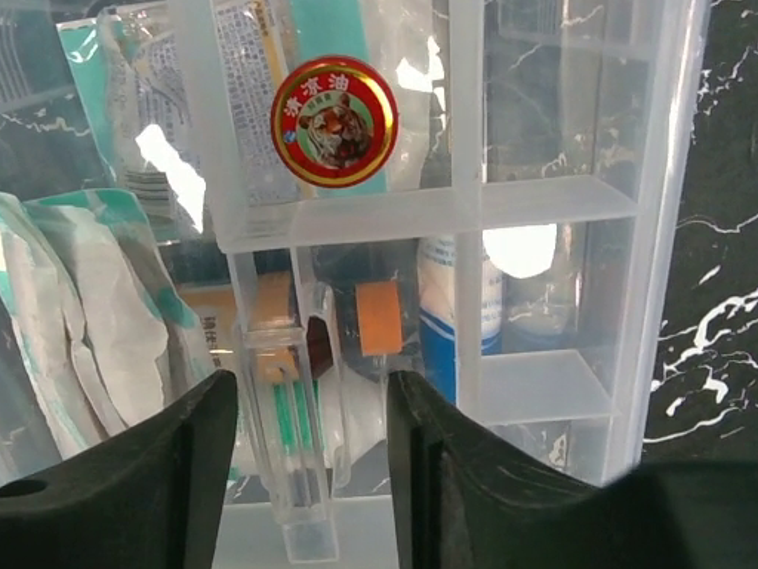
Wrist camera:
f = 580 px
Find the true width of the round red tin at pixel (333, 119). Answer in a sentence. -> The width of the round red tin at pixel (333, 119) is 2.5cm.
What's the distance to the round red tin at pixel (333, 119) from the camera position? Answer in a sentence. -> The distance between the lens and the round red tin at pixel (333, 119) is 11.5cm.
